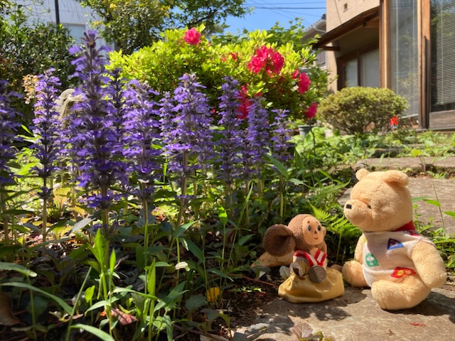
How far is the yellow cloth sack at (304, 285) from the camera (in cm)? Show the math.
Opposite edges: (277, 291), (344, 282)
True size ≈ 7.1 cm
Apparent size = √((344 − 277)² + (291 − 282)²) = 68 px
Focal length ≈ 360 px
Distance from the camera = focal length × true size / apparent size = 360 × 7.1 / 68 = 37.6 cm
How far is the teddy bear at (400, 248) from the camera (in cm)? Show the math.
Opposite edges: (356, 171), (413, 307)
True size ≈ 15.0 cm
Apparent size = √((413 − 356)² + (307 − 171)²) = 147 px
Distance from the camera = focal length × true size / apparent size = 360 × 15.0 / 147 = 36.7 cm
